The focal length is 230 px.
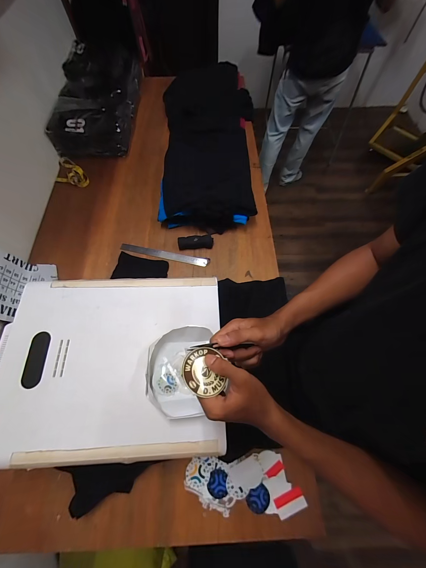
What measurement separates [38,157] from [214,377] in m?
1.167

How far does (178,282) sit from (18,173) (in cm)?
86.0

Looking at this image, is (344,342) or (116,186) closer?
(344,342)

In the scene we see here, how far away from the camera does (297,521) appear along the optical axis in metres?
0.540

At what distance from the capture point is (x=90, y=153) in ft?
3.340

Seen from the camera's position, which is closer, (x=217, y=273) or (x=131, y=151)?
(x=217, y=273)

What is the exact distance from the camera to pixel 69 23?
112.6 cm

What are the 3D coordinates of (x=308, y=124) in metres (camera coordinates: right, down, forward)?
(0.665, -1.108, 1.598)

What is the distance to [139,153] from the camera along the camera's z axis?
1.046 meters

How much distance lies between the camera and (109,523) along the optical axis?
52.9cm

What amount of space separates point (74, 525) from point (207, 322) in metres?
0.541

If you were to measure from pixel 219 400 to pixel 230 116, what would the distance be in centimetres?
131.4

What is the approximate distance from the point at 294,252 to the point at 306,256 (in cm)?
9.4

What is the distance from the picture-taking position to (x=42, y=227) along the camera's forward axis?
2.820 ft

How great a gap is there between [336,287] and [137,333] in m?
0.446

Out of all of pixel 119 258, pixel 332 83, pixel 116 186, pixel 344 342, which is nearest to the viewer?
pixel 344 342

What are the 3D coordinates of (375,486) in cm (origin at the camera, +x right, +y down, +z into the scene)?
(20.2, 25.1, 28.5)

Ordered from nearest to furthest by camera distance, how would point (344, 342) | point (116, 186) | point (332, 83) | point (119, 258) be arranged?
point (344, 342)
point (119, 258)
point (116, 186)
point (332, 83)

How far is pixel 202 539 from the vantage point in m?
0.521

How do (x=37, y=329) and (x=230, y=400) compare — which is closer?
(x=230, y=400)

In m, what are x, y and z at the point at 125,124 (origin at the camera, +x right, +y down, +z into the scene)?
(-0.363, -0.666, 0.958)

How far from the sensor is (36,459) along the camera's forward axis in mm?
452

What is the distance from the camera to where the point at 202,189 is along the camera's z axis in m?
0.825
